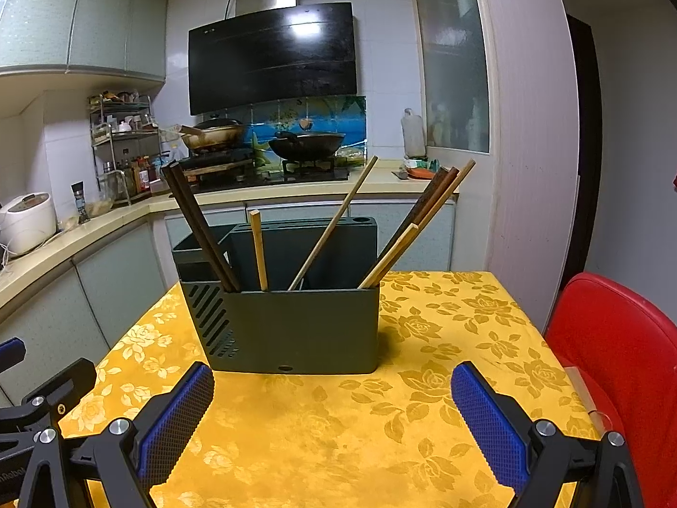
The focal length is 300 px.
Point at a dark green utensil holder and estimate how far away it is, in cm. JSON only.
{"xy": [319, 328], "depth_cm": 30.3}
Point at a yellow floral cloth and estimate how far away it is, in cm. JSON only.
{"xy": [300, 475], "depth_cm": 21.9}
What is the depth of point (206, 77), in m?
1.112
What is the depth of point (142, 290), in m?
1.007
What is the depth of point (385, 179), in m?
1.033
